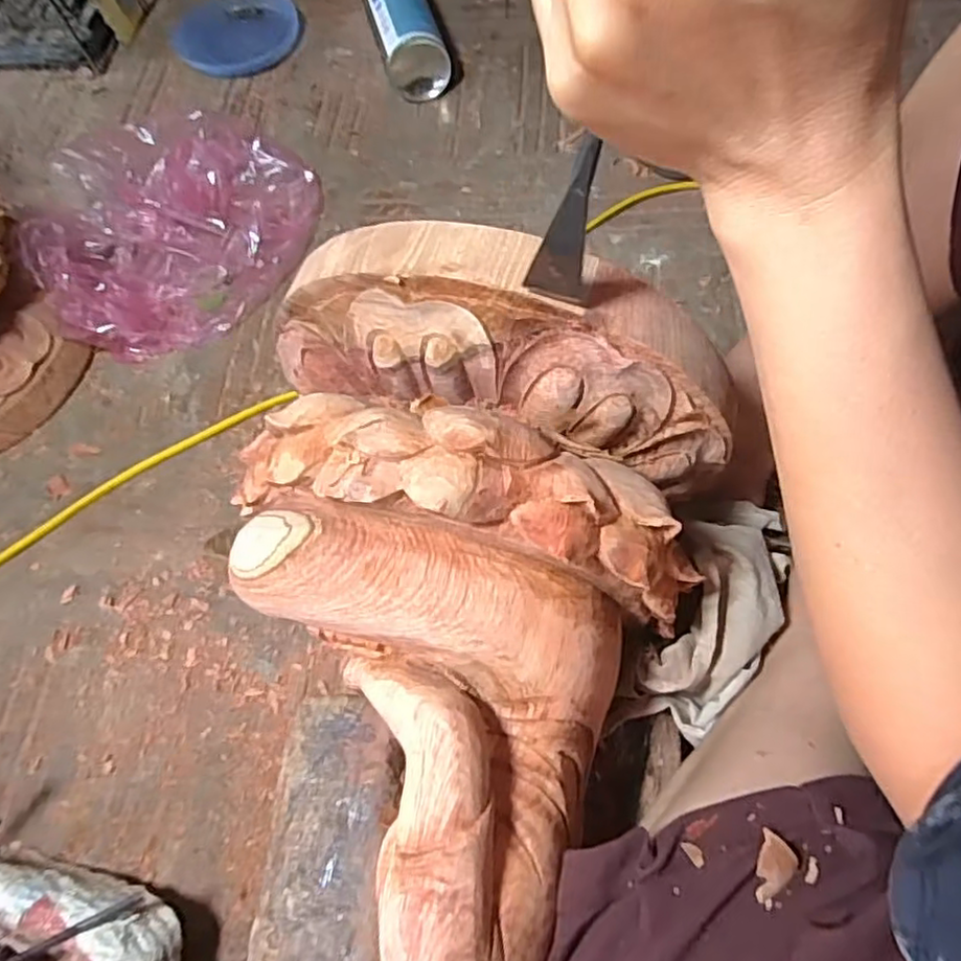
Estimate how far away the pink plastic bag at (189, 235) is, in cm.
60.6
